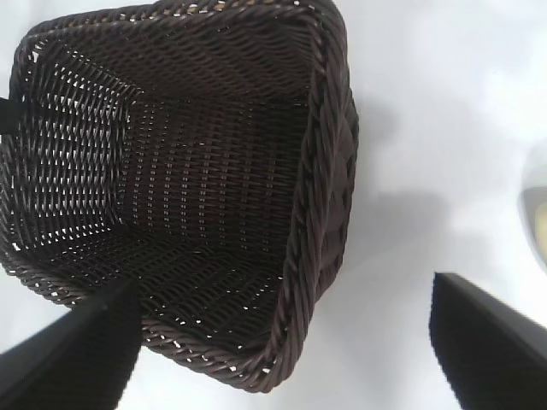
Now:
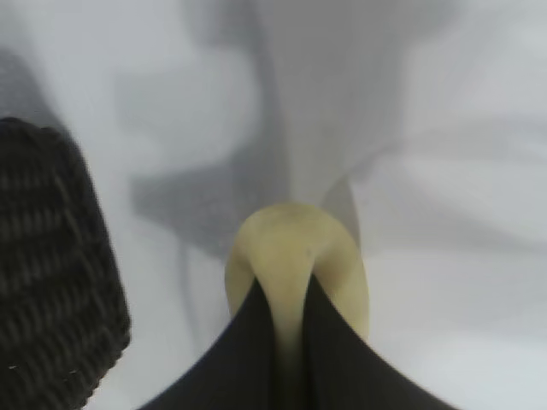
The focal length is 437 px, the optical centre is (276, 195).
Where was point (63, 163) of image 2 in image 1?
[353, 121]
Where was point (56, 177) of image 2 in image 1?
[352, 128]
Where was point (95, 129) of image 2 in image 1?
[380, 105]
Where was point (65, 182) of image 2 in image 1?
[353, 134]
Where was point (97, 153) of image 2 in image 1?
[374, 123]
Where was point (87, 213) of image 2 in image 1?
[353, 163]
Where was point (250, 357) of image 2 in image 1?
on the gripper
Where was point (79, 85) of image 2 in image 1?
[379, 73]
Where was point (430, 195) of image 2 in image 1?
out of view
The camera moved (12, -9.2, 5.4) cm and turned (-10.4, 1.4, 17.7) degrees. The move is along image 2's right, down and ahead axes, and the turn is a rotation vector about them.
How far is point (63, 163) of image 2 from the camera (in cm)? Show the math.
Match in image 1: (353, 121)
Lens distortion: small
Corrected for the turn = (353, 121) rotated by (10.4, -1.4, -17.7) degrees = (306, 18)
Disparity in x = 306 - 63 = 243 px
Pixels from centre = 306 - 276 = 30 px
Depth = (focal length * move right - pixels from centre * move ahead) / disparity = (437 * 12 - 30 * 5.4) / 243 = (5244 - 162) / 243 = 5082 / 243 = 20.9 cm
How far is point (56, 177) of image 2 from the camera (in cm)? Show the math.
Match in image 1: (352, 128)
Lens distortion: small
Corrected for the turn = (352, 128) rotated by (10.4, -1.4, -17.7) degrees = (307, 25)
Disparity in x = 307 - 56 = 251 px
Pixels from centre = 307 - 276 = 31 px
Depth = (focal length * move right - pixels from centre * move ahead) / disparity = (437 * 12 - 31 * 5.4) / 251 = (5244 - 167.4) / 251 = 5076.6 / 251 = 20.2 cm
